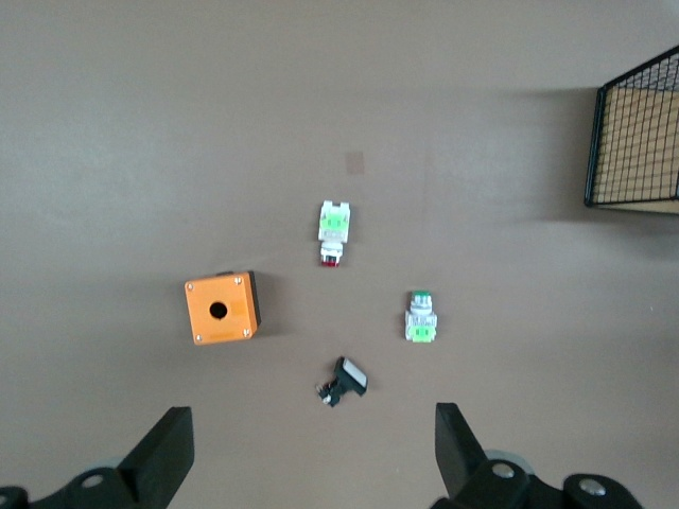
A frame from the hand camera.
Q: How far from pixel (613, 334) is the orange box located at (221, 310)?
A: 529 millimetres
Q: does the camera sit more than 200 millimetres from the orange box located at (221, 310)
A: yes
Q: What depth would a depth sensor at the camera report for pixel (283, 132)?
A: 532 millimetres
Q: Can you tell how far pixel (230, 413) is from the camera?
A: 567 millimetres
Q: How far is pixel (371, 264) away from pixel (230, 413)?
A: 283 millimetres
Q: I'd like the distance from the camera to pixel (176, 241).
A: 543 millimetres
Q: How far is pixel (613, 352) away from pixel (283, 132)?
A: 542 millimetres
Q: Checking: how far is pixel (371, 264) from my camera right now?
A: 551 millimetres
